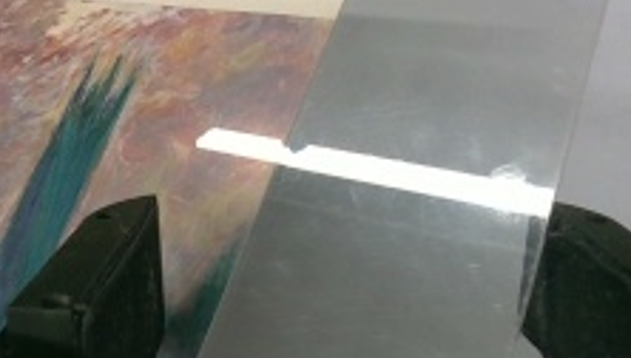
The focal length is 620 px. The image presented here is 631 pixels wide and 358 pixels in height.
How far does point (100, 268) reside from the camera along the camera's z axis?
0.237ft

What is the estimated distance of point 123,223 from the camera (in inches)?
3.26

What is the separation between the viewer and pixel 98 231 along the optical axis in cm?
8.1

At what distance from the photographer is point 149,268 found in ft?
0.275

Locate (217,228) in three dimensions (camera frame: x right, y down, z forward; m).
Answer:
(-0.016, 0.008, 0.098)

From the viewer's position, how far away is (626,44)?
17.9cm

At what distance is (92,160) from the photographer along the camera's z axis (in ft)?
0.393

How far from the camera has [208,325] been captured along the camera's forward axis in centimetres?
9.4

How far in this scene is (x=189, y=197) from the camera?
102mm

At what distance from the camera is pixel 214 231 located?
9.7cm

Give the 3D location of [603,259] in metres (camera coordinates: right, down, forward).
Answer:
(0.036, 0.010, 0.078)
